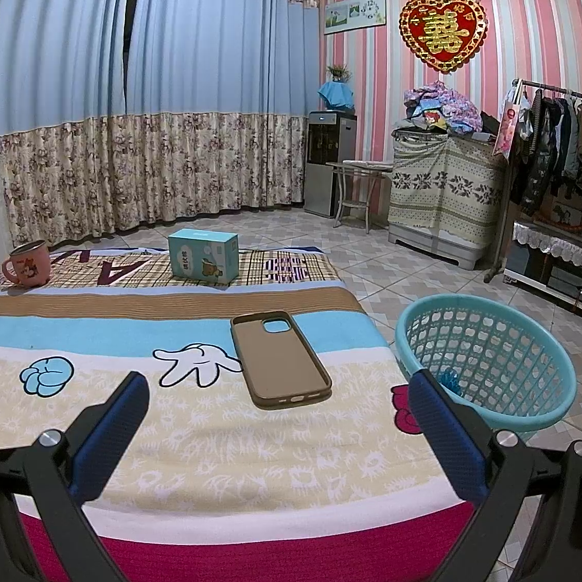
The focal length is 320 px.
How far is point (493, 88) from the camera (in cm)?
165.4
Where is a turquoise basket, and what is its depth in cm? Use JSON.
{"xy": [487, 358], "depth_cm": 40.3}
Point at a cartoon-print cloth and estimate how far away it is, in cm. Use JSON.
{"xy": [199, 436], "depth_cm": 22.4}
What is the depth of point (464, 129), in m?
1.544
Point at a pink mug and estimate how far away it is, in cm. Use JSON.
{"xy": [28, 263], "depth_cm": 42.0}
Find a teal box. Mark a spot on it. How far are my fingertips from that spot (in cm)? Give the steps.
Where the fingertips would meet: at (279, 366), depth ≈ 12.9 cm
Teal box: at (204, 256), depth ≈ 47.9 cm
Ahead = object depth − fingertip depth = 47.9 − 12.9 = 35.0 cm
Right of the fingertips ≈ -11.2 cm
Down from the fingertips ≈ -7.2 cm
Straight-line distance = √(ahead² + right² + down²) = √(35.0² + (-11.2)² + (-7.2)²) = 37.4 cm
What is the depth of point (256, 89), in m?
2.556
